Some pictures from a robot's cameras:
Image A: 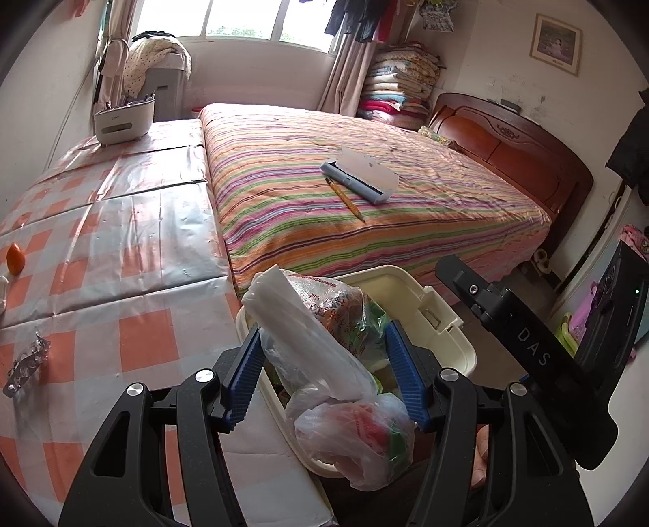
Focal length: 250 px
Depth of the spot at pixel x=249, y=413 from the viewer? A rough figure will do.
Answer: 0.15m
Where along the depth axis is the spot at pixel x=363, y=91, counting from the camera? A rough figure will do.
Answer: 2.30m
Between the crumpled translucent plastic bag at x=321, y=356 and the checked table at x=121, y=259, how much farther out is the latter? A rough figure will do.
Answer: 0.13m
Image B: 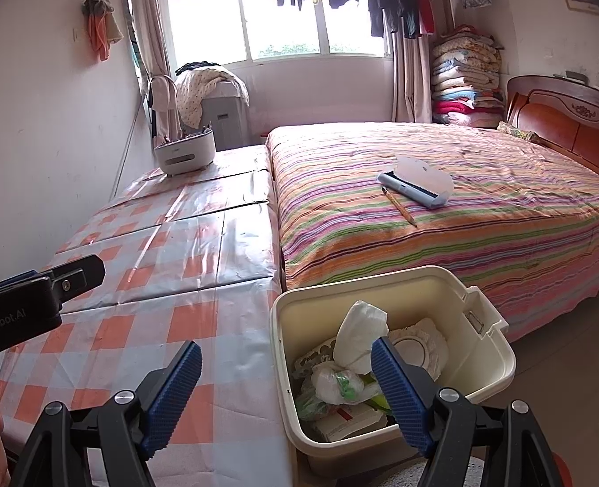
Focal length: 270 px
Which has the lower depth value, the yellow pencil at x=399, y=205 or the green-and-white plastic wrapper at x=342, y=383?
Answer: the green-and-white plastic wrapper
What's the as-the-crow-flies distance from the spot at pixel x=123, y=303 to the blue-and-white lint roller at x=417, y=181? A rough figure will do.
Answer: 0.53m
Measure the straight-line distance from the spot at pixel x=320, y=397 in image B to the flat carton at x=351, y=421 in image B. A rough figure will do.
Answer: 0.05m
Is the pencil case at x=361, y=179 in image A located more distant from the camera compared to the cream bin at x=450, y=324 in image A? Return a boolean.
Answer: true
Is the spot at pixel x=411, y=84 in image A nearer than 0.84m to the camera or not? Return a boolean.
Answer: false
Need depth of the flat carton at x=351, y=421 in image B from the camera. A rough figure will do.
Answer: 0.23m
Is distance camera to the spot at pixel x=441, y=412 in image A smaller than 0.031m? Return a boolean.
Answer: false
